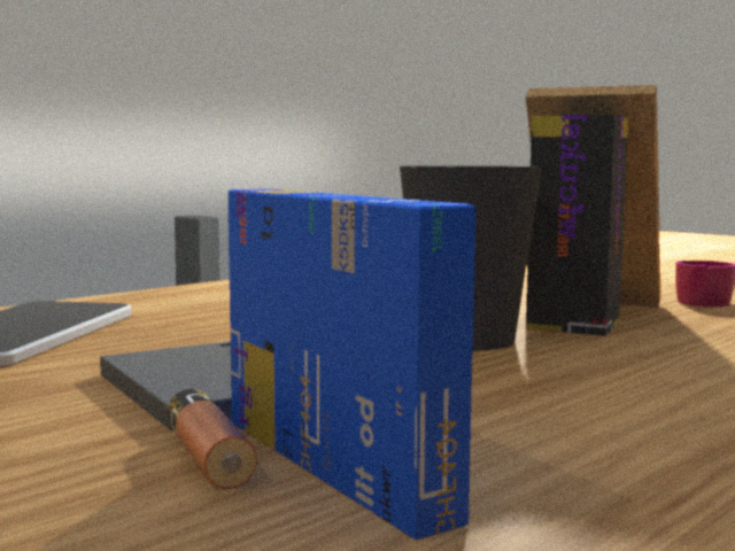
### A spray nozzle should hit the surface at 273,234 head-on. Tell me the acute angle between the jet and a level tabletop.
0°

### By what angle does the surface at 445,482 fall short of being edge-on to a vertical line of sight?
0°

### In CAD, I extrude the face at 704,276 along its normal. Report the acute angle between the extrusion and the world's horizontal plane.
2°

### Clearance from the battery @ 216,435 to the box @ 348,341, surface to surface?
10 mm

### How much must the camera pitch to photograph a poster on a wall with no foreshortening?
8°

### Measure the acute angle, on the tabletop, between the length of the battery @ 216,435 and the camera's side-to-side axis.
66°

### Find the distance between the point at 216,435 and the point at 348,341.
58 mm

